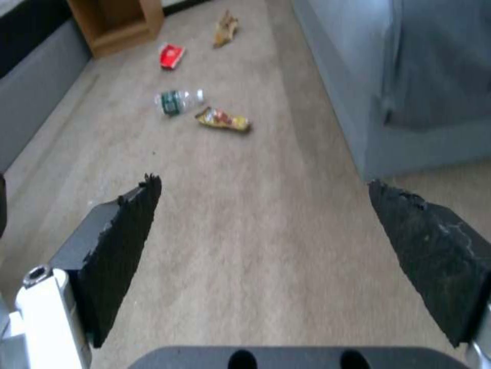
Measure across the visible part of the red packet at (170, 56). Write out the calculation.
Physical span ~ 9.4 cm
Edge pixels: (160, 54), (180, 59)
Apparent span = sqrt((180 - 160)**2 + (59 - 54)**2) = 21 px
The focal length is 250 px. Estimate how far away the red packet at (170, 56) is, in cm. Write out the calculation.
Depth = focal length * physical span / apparent span = 250 * 9.4 / 21 = 111.9 cm
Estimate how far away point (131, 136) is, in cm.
90.0
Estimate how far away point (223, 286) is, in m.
0.49
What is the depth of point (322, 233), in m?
0.50
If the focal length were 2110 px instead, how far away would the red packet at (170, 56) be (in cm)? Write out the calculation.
Depth = focal length * physical span / apparent span = 2110 * 9.4 / 21 = 944.5 cm
